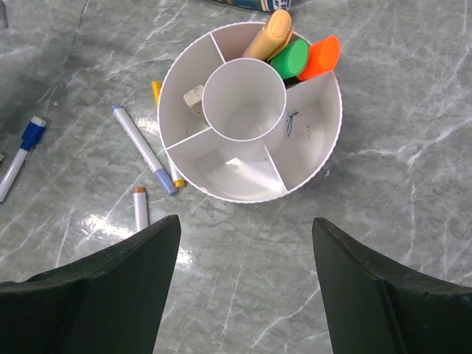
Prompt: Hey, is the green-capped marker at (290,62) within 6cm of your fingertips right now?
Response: No

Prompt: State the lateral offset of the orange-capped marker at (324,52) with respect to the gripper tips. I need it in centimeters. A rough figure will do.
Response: right by 5

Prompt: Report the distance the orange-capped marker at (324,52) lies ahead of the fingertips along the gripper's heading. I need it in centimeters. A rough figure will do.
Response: 13

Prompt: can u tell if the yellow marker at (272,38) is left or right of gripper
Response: right

